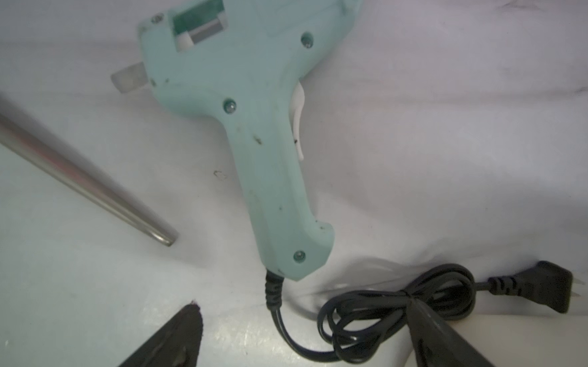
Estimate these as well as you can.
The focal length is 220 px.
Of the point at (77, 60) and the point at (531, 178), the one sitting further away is the point at (531, 178).
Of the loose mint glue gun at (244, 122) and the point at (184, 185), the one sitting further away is the point at (184, 185).
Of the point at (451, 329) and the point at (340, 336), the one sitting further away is the point at (340, 336).
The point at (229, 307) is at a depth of 12.2 cm.
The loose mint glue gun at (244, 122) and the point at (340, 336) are 11.4 cm apart.
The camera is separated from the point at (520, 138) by 13.8 cm.
